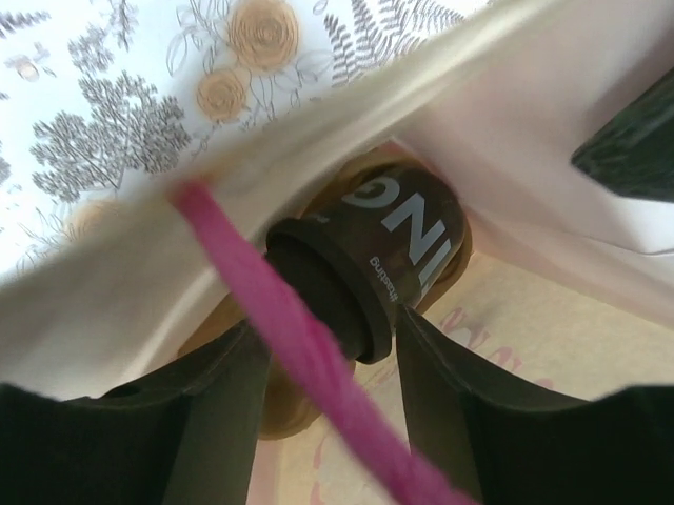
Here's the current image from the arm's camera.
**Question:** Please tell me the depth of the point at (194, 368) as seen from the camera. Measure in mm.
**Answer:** 85 mm

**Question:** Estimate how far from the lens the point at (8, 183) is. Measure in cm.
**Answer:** 21.3 cm

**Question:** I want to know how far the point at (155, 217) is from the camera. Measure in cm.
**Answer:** 25.6 cm

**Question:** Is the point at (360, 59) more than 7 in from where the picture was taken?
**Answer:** yes

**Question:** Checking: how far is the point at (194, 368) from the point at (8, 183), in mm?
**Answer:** 200 mm

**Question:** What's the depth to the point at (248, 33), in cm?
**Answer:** 22.3 cm

